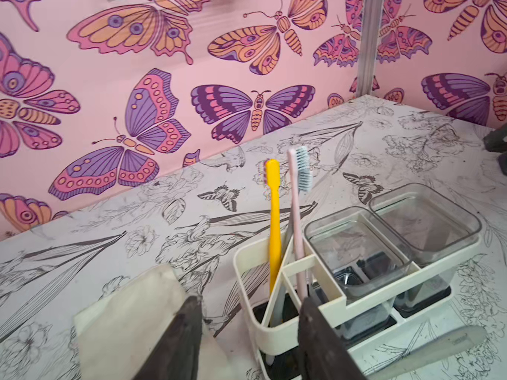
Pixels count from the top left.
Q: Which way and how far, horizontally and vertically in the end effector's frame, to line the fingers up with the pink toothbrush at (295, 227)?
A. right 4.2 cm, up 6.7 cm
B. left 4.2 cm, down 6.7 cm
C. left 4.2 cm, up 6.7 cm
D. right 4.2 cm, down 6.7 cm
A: D
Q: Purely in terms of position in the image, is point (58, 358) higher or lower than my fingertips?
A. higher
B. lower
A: B
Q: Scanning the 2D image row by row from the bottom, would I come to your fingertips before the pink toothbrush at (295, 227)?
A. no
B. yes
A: B
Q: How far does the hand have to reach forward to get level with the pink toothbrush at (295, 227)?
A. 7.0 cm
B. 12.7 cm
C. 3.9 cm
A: B
